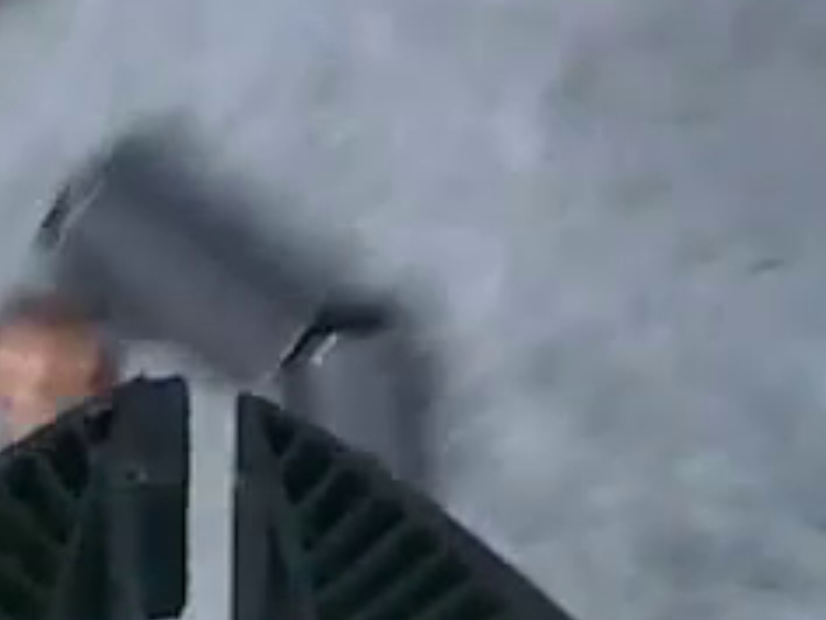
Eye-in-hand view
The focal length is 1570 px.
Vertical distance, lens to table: 21.2 cm
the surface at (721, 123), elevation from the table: 0.0 cm
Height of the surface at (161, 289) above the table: 1.7 cm
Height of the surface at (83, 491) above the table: 10.0 cm
